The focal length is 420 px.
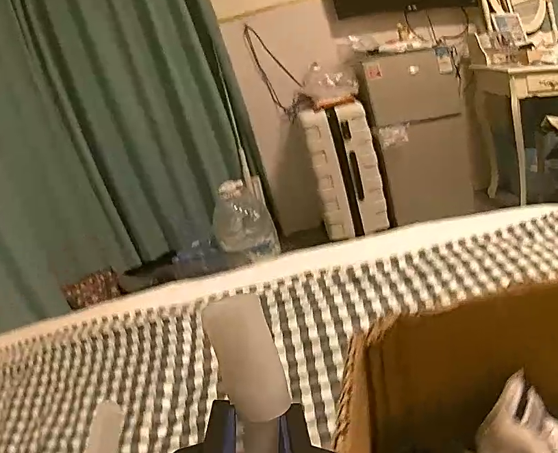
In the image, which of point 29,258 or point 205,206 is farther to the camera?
point 205,206

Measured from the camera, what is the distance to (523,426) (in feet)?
0.578

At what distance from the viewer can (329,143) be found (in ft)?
5.559

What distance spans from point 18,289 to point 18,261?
0.110 m

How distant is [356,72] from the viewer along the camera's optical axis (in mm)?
1715

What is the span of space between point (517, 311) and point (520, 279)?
0.255 metres

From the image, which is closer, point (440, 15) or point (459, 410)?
point (459, 410)

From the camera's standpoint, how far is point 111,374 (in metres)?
0.470

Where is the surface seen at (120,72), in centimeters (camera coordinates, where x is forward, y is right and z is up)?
(201.0, -80.3, 83.9)

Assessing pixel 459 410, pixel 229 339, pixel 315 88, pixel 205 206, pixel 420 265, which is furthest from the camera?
pixel 205 206

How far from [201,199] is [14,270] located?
1105 millimetres

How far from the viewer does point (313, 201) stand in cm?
217.7

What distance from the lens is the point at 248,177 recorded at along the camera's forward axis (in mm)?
2189

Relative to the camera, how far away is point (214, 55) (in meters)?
1.981

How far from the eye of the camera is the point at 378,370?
221mm

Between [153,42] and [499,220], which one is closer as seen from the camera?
[499,220]

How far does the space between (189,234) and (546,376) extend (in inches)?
87.01

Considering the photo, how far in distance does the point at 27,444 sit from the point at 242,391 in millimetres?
464

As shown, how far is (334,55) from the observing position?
6.370 ft

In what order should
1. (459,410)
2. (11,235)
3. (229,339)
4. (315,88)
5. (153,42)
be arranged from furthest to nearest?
(153,42) > (315,88) > (11,235) > (459,410) > (229,339)

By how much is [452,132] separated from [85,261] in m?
1.851

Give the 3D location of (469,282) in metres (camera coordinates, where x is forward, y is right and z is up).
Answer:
(0.442, 0.216, -0.056)

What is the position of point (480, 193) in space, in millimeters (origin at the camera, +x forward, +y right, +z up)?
(2019, 1040, 207)
